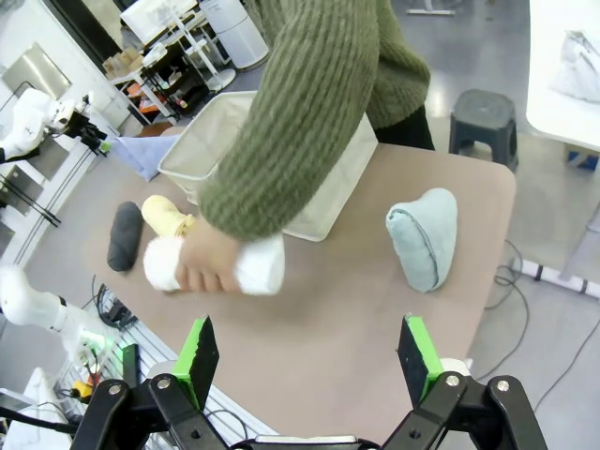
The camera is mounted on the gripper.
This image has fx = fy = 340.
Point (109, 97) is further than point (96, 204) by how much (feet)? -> 2.1 feet.
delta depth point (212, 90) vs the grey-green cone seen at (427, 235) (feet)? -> 9.1 feet.
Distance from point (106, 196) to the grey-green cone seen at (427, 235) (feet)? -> 11.4 feet.
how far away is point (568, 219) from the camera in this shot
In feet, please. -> 4.1 feet.
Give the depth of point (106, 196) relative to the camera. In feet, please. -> 10.1 feet.
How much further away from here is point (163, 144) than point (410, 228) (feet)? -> 2.1 feet.
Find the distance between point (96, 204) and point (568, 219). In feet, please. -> 12.7 feet.
